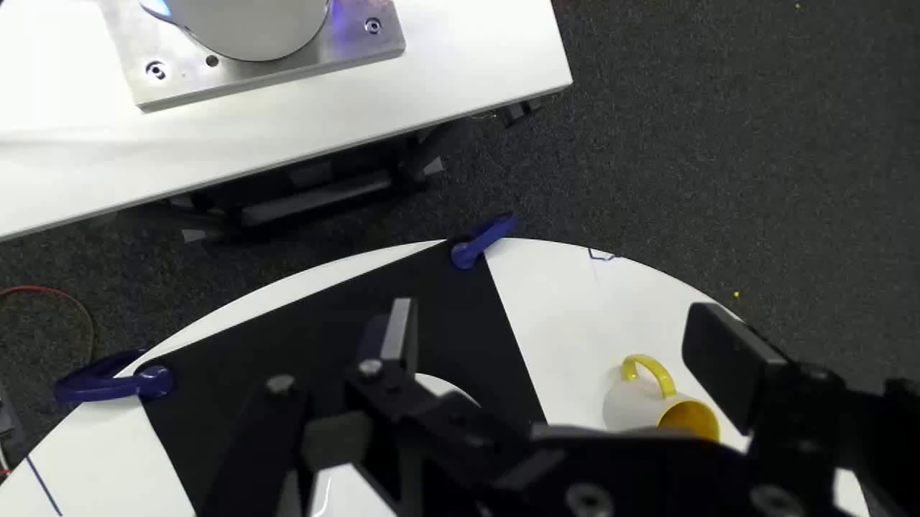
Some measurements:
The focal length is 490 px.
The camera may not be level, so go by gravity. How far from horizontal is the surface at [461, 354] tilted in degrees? approx. 2°
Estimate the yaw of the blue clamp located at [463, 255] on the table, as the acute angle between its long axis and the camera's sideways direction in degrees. approx. 43°
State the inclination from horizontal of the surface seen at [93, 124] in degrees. approx. 0°
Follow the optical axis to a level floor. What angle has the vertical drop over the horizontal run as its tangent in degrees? approx. 75°
